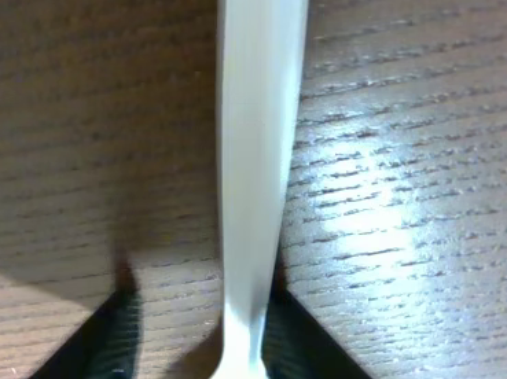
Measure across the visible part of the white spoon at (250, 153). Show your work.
Actual span ≈ 1.2 cm
Edge pixels: (218, 151), (289, 156)
Apparent span = √((289 - 218)² + (156 - 151)²) = 71 px
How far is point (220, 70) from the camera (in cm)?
6.7
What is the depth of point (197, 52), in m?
0.067
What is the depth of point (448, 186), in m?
0.079
